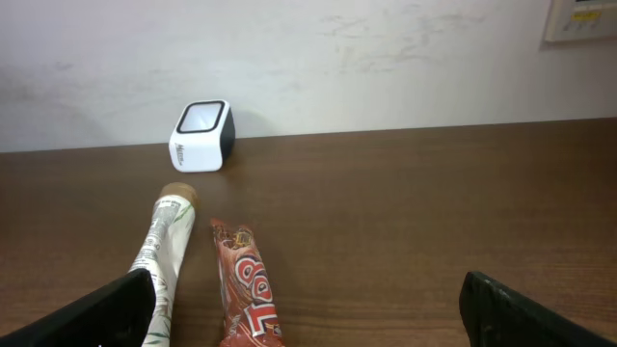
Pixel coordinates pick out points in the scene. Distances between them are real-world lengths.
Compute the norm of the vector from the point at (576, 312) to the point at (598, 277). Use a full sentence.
The straight-line distance between the point at (576, 312) and the point at (598, 277) is 5.4 cm.
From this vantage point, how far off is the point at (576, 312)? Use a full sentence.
The image puts the point at (576, 312) at a depth of 25.1 cm.
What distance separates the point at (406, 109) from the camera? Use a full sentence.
In this image, the depth of the point at (406, 109) is roughly 59.2 cm.
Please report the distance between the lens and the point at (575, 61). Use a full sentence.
Looking through the camera, the point at (575, 61) is about 52.2 cm away.
